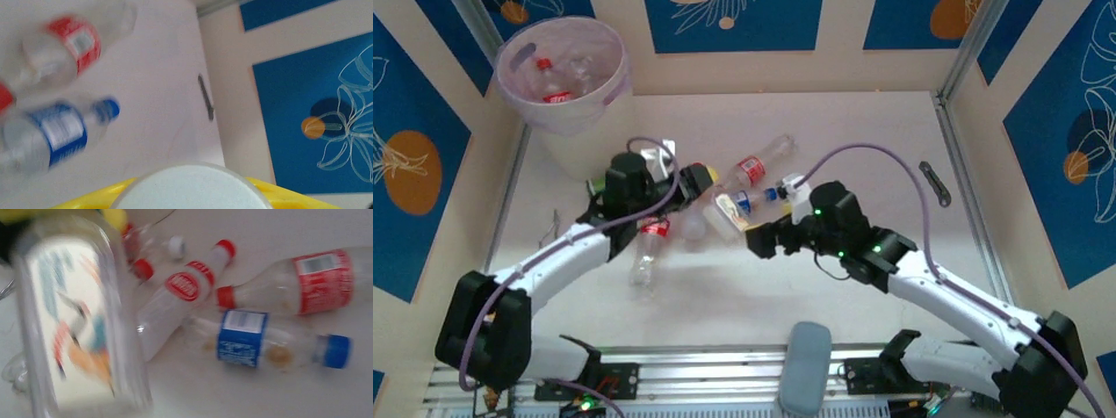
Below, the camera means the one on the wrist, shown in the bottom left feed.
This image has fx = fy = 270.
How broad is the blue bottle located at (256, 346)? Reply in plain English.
Approximately 5.1 centimetres.

